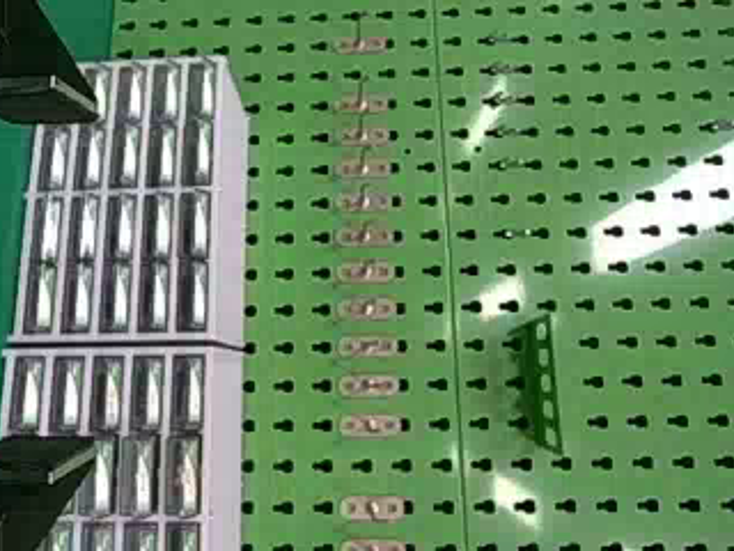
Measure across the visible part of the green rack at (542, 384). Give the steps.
Actual size ~ 15.4 cm
Opposite edges: (531, 321), (542, 447)
Size in pixels = sqrt((542 - 531)**2 + (447 - 321)**2) = 126 px
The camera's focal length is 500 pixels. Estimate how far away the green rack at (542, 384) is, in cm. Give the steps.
Distance = focal length * actual size / size in pixels = 500 * 15.4 / 126 = 61.1 cm
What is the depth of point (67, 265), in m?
0.531
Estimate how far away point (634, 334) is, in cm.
63.9
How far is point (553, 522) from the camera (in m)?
0.601
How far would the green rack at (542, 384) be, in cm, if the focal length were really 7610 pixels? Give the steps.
Distance = focal length * actual size / size in pixels = 7610 * 15.4 / 126 = 930.1 cm
